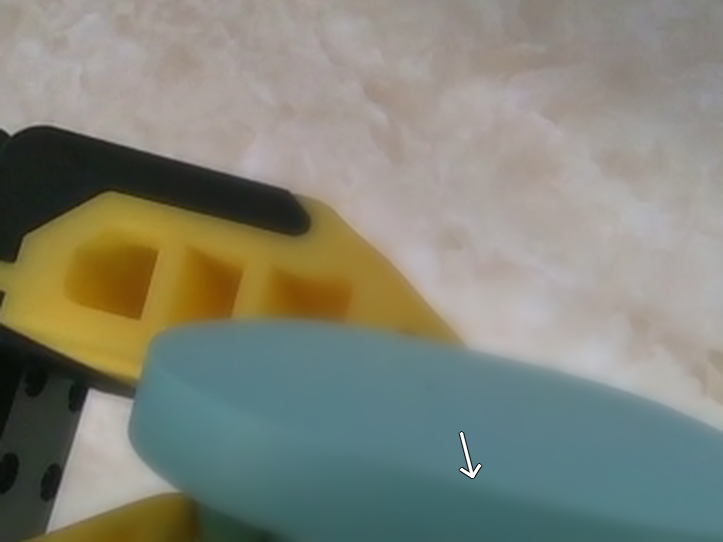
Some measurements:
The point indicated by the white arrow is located 4.0 centimetres from the end effector's fingertips.
